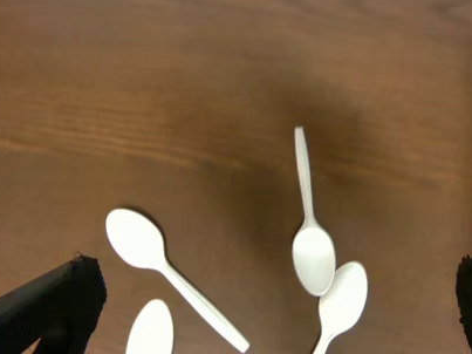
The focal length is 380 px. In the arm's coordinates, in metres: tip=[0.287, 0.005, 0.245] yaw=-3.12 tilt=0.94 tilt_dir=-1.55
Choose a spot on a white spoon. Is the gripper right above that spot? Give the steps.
White spoon: pixel (344, 299)
Going straight down, the gripper lands at: (269, 324)
Gap right in the picture ~ 0.064 m
Gap up in the picture ~ 0.020 m
Picture right, in the arm's axes = (cos(yaw), sin(yaw)) = (cos(-3.12), sin(-3.12)) = (-1.000, -0.022)
Picture up, in the arm's axes = (-sin(yaw), cos(yaw)) = (0.022, -1.000)
Move = gap right * picture right + gap up * picture up = 0.064 * (-1.000, -0.022) + 0.020 * (0.022, -1.000) = (-0.064, -0.021) m
New position = tip + move = (0.287, 0.005) + (-0.064, -0.021) = (0.223, -0.016) m
Length of the move = sqrt((-0.064)**2 + (-0.021)**2) = 0.067 m
Lined up (within 0.02 m)? 0.067 >= 0.02, so no
